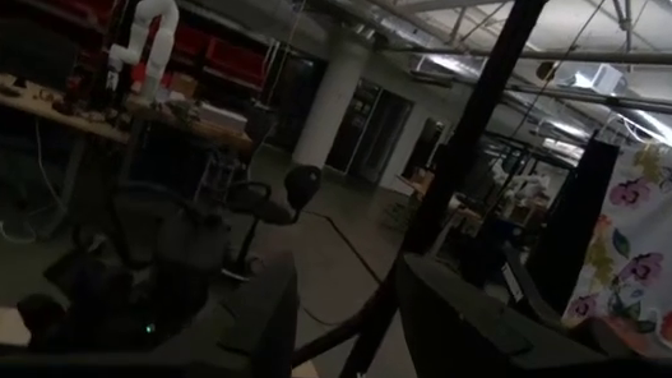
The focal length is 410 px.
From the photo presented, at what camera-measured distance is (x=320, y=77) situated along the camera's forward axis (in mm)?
5389

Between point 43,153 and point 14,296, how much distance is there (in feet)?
3.88

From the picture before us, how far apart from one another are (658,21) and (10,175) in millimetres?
4947

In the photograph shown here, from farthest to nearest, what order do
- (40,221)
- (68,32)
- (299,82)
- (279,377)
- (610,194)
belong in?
(299,82)
(68,32)
(40,221)
(610,194)
(279,377)

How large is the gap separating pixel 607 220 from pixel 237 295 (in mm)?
2556

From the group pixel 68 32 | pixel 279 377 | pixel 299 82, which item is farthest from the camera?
pixel 299 82

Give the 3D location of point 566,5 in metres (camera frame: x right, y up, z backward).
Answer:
(1.900, 1.509, -3.531)

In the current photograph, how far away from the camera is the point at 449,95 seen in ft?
19.67

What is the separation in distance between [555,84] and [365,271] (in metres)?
2.99

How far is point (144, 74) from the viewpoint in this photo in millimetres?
2362

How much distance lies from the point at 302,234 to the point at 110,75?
2.52m

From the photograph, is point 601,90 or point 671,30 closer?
point 671,30

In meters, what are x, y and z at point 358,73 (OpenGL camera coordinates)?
(0.293, 1.519, -5.523)

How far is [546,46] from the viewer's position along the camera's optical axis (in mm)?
4193

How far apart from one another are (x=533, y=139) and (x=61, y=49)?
516.0cm

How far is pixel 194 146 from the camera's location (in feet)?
9.05

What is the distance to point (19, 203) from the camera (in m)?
2.63

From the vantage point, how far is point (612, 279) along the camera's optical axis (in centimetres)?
209.3

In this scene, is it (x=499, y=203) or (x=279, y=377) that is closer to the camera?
(x=279, y=377)

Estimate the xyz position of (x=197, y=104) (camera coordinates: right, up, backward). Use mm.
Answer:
(-902, 547, -2641)

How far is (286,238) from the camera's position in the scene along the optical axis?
4.08 metres

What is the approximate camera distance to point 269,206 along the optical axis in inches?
107.73

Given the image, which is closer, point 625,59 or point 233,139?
point 233,139
